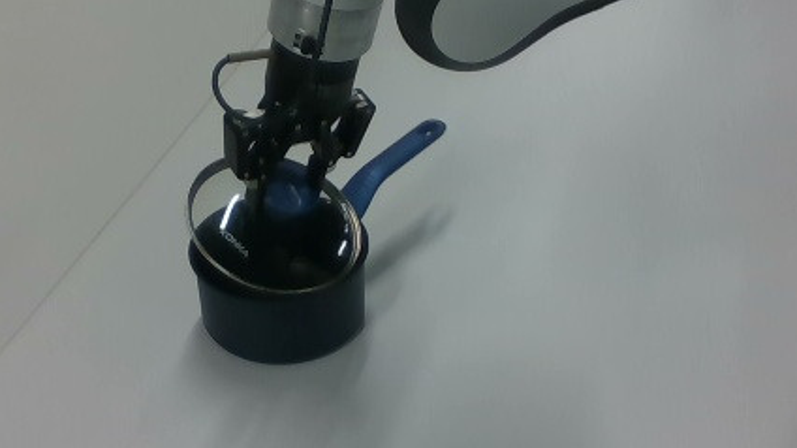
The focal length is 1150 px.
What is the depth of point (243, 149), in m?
0.959
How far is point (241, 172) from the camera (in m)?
0.977
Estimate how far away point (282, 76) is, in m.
0.921
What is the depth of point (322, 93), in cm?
92.2
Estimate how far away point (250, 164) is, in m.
0.976
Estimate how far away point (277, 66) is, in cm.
92.4
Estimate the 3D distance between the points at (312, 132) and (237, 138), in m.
0.075
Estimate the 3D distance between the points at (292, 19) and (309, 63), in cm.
4.4
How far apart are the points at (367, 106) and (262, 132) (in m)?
0.094
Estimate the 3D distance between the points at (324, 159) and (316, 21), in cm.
17.6
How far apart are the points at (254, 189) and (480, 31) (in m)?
0.302
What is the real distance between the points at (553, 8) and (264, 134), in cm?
30.3
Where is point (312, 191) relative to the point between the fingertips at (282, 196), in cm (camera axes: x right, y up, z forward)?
2.8, 0.5, 0.6
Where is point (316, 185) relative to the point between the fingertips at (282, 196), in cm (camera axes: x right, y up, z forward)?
3.1, 1.0, -0.3
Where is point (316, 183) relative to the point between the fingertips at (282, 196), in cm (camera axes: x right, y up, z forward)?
3.1, 1.2, -0.4
